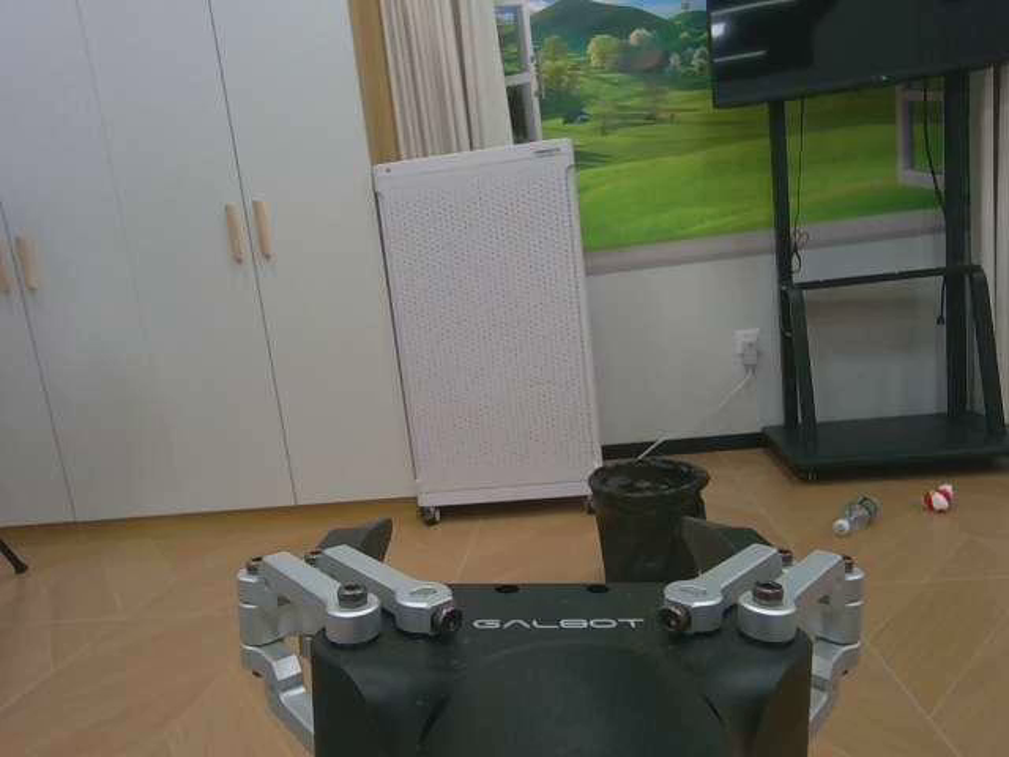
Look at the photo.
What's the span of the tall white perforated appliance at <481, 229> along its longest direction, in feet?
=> Somewhere around 3.2 feet.
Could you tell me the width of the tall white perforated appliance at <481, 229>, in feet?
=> About 1.8 feet.
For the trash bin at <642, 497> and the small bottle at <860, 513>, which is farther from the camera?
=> The small bottle.
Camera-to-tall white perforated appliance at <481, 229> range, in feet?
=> It's roughly 5.5 feet from the lens.
